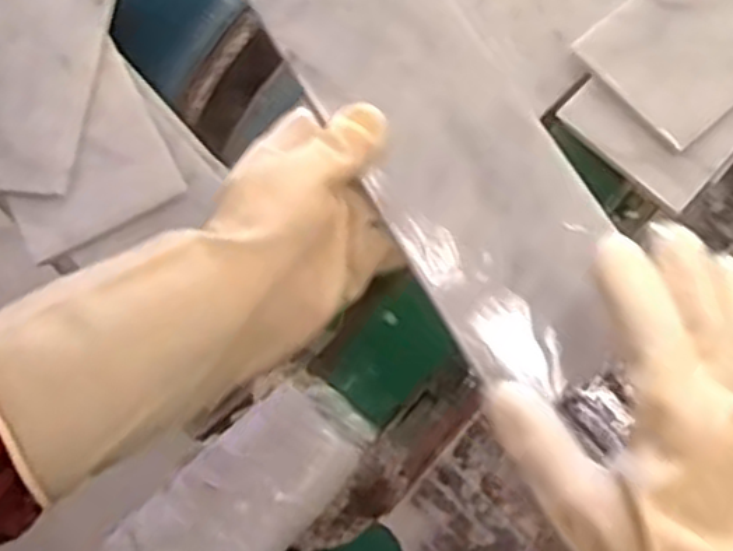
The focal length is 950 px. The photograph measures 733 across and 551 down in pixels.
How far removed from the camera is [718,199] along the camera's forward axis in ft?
4.436

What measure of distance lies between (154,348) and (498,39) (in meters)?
0.336

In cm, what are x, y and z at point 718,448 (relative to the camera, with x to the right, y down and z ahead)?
(13.4, 6.4, 36.4)

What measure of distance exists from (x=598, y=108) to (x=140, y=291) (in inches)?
12.80

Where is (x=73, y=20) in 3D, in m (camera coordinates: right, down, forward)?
(-0.193, -0.170, 0.628)

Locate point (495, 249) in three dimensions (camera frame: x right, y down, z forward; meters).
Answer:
(0.065, -0.014, 0.474)

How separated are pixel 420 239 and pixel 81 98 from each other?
0.885ft

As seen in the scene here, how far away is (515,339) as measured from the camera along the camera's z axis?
18.22 inches

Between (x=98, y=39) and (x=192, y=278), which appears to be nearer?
(x=192, y=278)

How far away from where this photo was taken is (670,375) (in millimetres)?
379

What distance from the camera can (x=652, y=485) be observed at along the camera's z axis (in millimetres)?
362

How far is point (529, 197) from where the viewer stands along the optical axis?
1.581ft

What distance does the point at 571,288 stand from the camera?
1.534ft

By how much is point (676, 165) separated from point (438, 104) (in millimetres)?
179

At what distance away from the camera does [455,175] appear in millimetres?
484

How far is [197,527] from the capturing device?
1.828ft

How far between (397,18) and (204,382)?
0.740 ft

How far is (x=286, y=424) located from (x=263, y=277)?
0.174 metres

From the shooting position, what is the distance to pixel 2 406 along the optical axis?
1.257 ft
